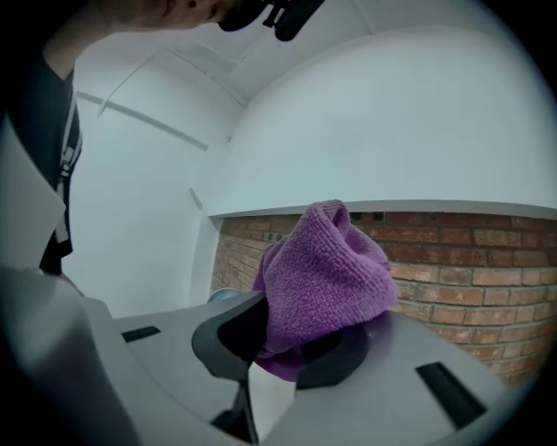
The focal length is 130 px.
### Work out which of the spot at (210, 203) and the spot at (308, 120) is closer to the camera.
The spot at (308, 120).

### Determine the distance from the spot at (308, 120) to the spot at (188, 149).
~118.0cm.

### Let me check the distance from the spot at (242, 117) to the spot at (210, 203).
~120.0cm.

